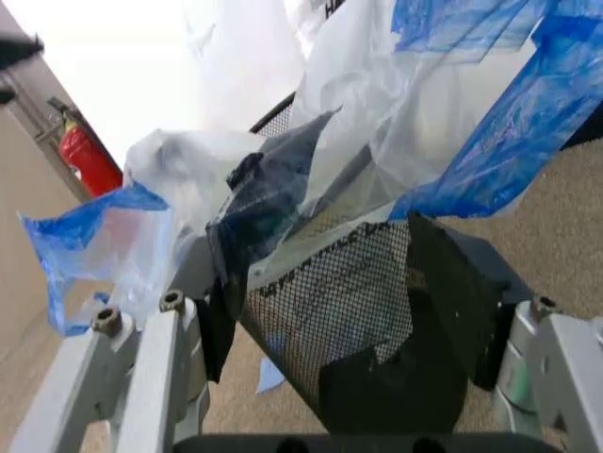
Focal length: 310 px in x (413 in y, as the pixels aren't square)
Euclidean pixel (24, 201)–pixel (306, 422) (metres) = 2.24
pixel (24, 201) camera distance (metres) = 1.86
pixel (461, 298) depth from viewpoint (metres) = 0.09
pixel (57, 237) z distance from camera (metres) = 0.20
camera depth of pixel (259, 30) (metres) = 0.53
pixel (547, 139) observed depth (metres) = 0.14
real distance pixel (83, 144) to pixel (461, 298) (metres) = 1.01
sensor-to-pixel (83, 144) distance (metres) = 0.84
